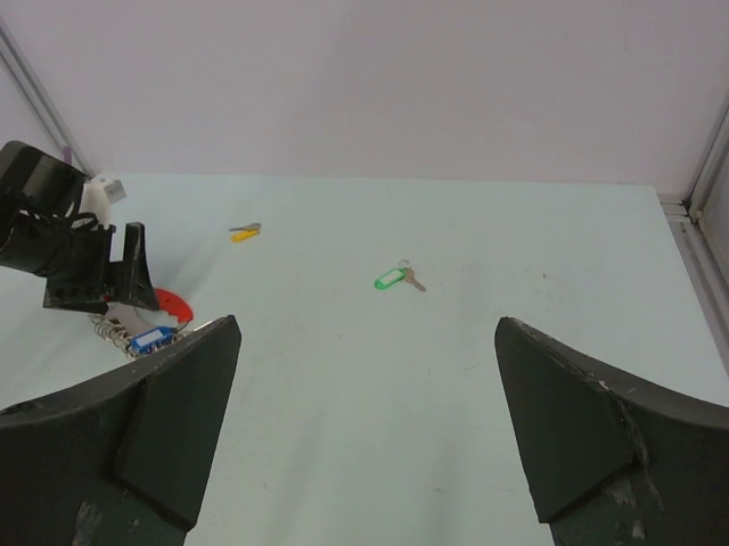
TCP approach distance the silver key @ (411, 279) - 11.4in
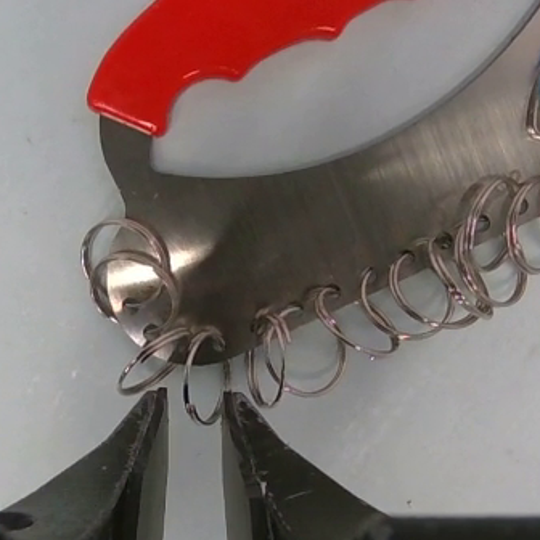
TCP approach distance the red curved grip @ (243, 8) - 2.9in
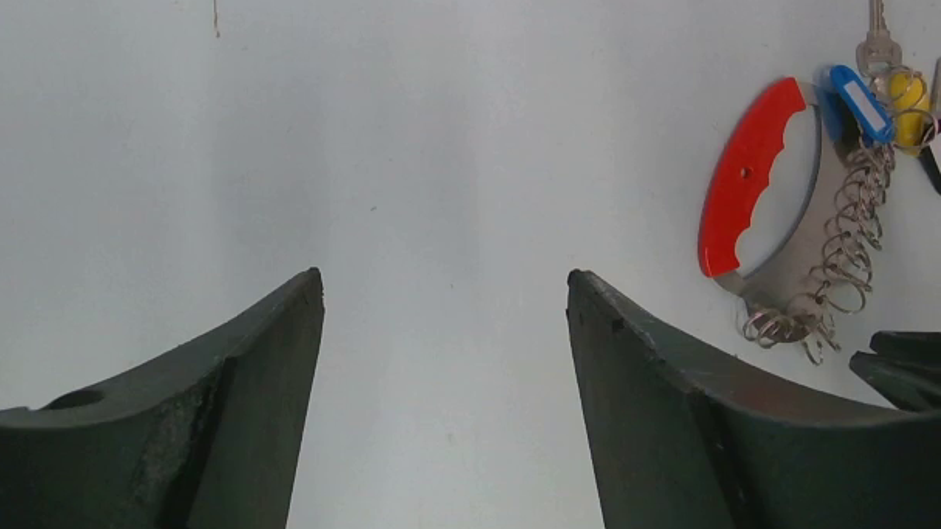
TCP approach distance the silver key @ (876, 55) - 8.0in
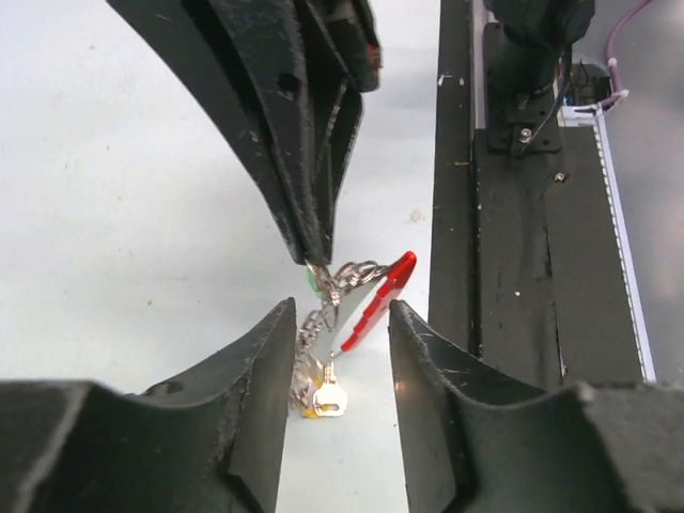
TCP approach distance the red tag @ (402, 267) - 2.0in
